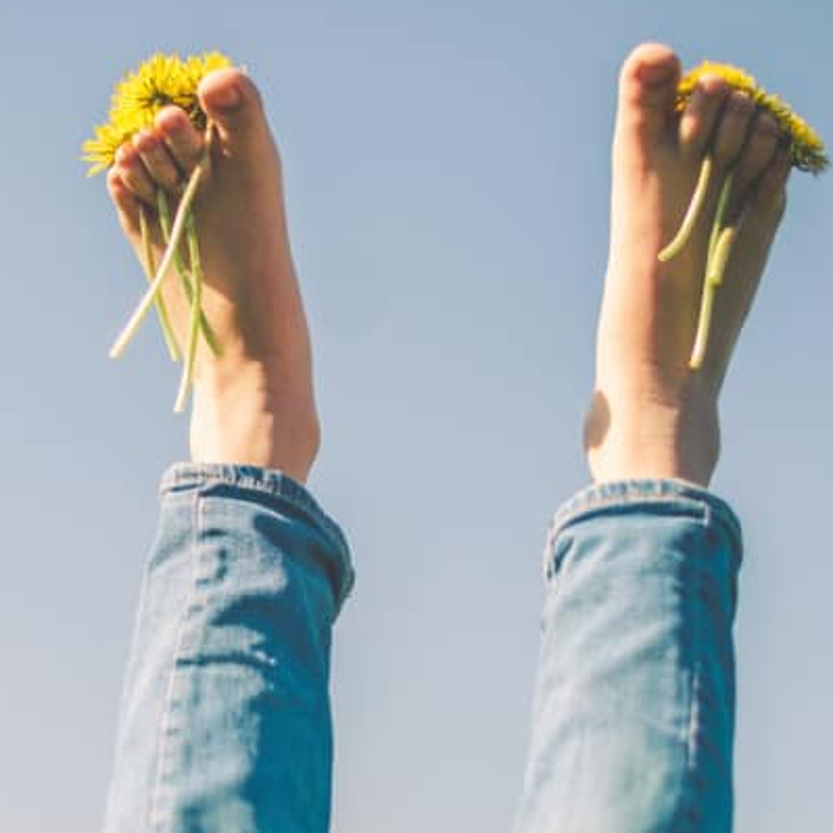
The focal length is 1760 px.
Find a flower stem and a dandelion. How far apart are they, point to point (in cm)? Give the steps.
Flower stem: at (163, 264), depth ≈ 89.0 cm
Dandelion: at (180, 230), depth ≈ 87.1 cm
Gap across the image ≈ 1.6 cm
Depth gap = 89.0 - 87.1 = 1.9 cm
Straight-line distance = √(gap across the image² + depth gap²) = √(1.6² + 1.9²) = 2.5 cm
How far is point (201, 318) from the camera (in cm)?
87.8
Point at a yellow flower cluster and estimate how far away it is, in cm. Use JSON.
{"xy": [149, 101], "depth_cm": 89.6}
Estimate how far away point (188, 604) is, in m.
0.696
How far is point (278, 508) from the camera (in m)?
0.733
